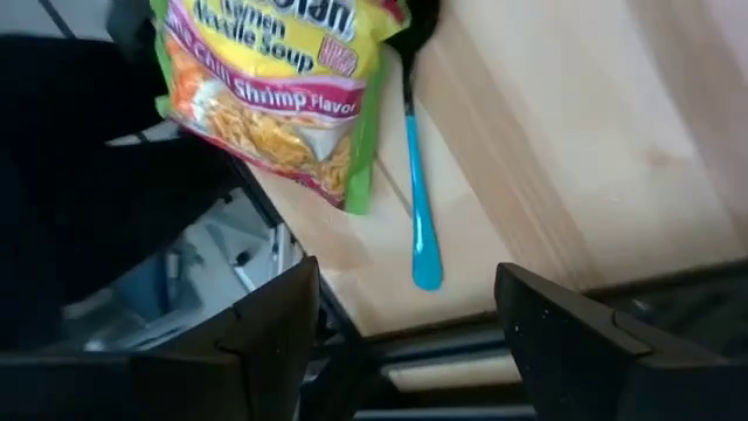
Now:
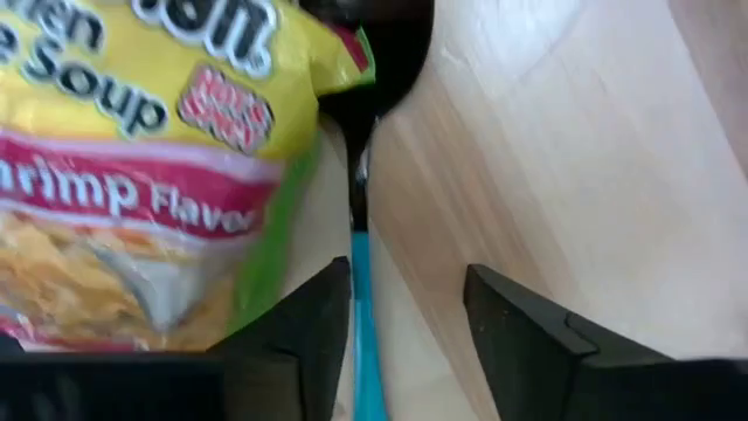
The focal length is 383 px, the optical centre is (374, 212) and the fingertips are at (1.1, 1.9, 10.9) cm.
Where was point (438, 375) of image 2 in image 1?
[463, 193]
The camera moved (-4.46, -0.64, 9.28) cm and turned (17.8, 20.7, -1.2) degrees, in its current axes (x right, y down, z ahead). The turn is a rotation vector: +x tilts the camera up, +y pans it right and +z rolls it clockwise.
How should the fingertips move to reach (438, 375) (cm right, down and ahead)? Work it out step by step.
Match in image 1: (463, 193)
Lens distortion: small
Corrected for the turn = (463, 193) rotated by (-17.8, -20.7, 1.2) degrees = (321, 315)
Disparity in x = 321 − 438 = -117 px
Pixels from centre = 321 − 374 = -53 px
Depth = (focal length × move right − pixels from centre × move ahead) / disparity = (383 × (-4.46) − (-53) × 9.28) / (-117) = (-1708.18 − (-491.84)) / (-117) = -1216.34 / (-117) = 10.4 cm
Right of the camera = (x − centre x) × depth / focal length = (438 − 374) × 10.4 / 383 = 1.7 cm
Down from the camera = (y − centre y) × depth / focal length = (375 − 212) × 10.4 / 383 = 4.4 cm
From the fingertips = (right, down, depth) − fingertips = (1.7, 4.4, 10.4) − (1.1, 1.9, 10.9) = (0.6, 2.5, -0.5) cm
Would the fingertips close on that exact spot? no
